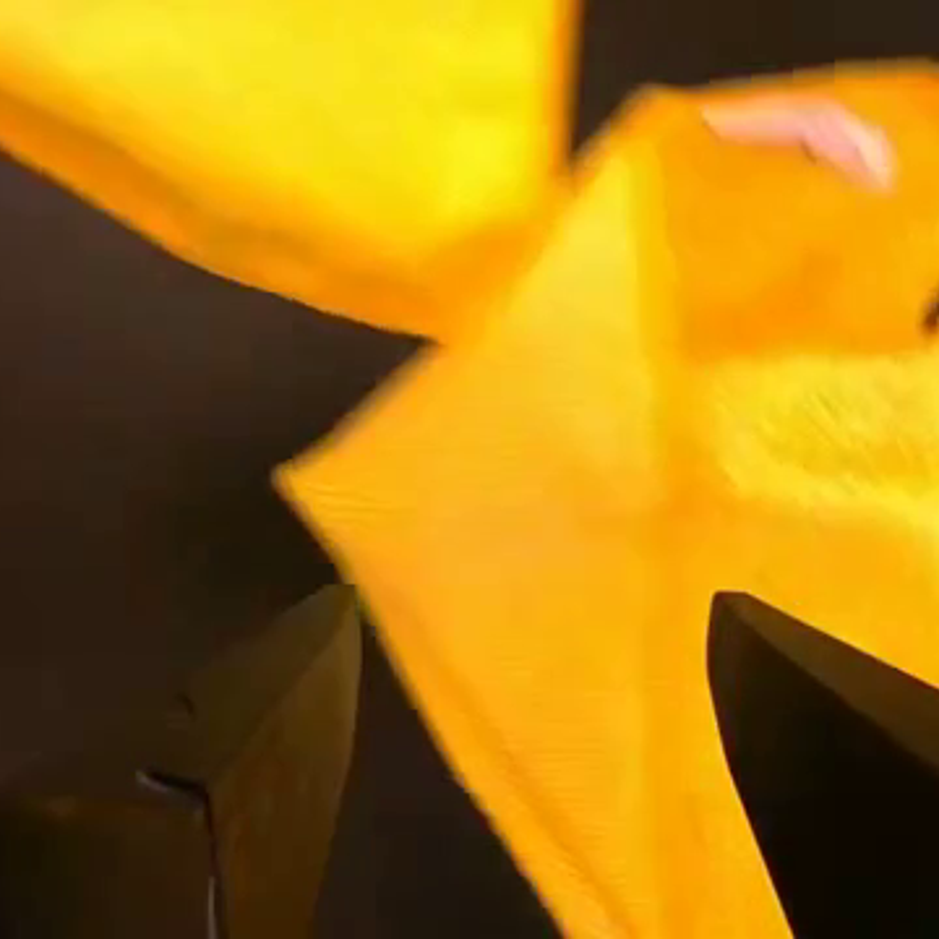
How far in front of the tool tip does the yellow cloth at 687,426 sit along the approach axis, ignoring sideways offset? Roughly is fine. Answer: 5 cm
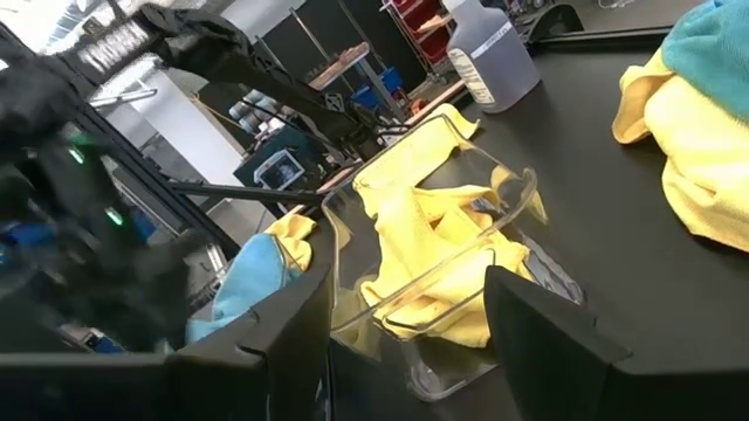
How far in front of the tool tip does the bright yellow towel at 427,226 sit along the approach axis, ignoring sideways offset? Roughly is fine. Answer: 18 cm
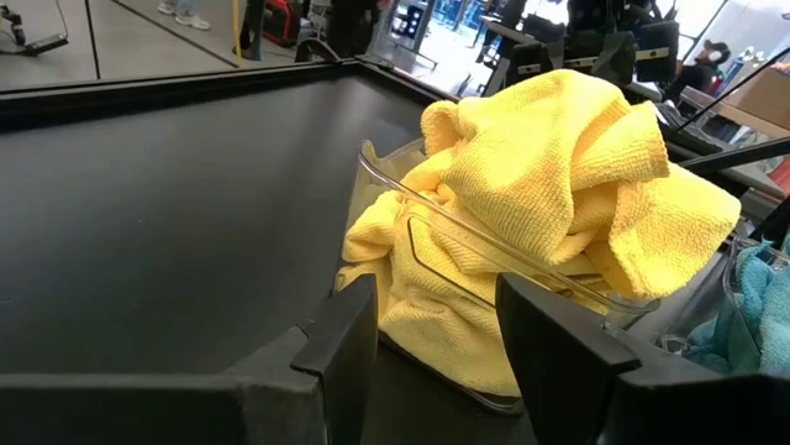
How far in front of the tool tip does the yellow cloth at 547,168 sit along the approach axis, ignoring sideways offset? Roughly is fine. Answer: 8 cm
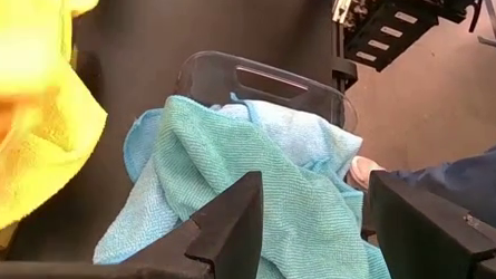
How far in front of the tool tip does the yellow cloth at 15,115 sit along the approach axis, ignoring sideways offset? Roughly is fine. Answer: 9 cm
